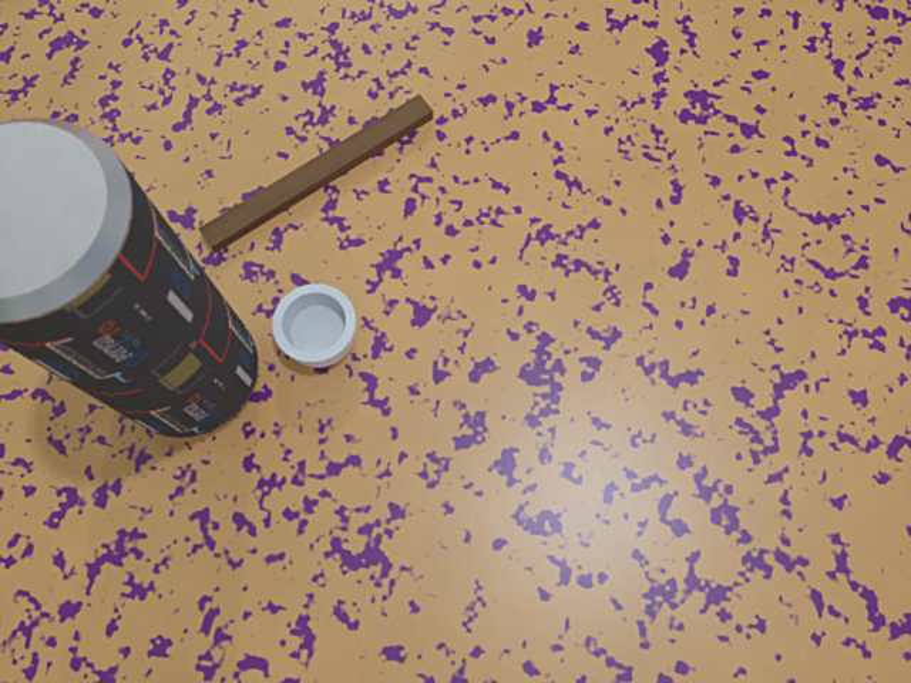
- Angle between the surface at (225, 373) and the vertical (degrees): 0 degrees
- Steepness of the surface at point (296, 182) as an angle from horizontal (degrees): 1 degree
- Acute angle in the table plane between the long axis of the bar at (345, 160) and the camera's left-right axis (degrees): 36 degrees
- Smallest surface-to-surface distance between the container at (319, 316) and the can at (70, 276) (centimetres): 1 cm
